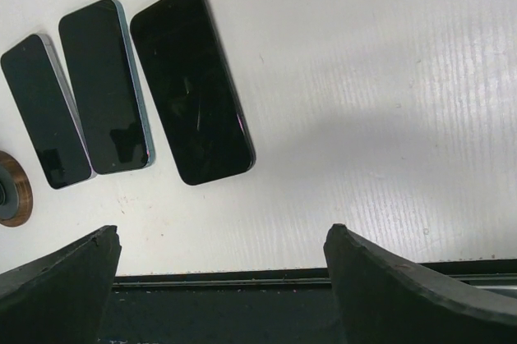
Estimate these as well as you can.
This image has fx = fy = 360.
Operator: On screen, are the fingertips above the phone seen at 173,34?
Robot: no
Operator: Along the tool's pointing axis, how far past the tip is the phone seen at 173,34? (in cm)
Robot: 19.3 centimeters
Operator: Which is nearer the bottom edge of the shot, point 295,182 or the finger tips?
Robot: the finger tips
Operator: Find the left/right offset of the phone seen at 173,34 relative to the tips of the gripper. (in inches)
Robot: left by 1.6 inches
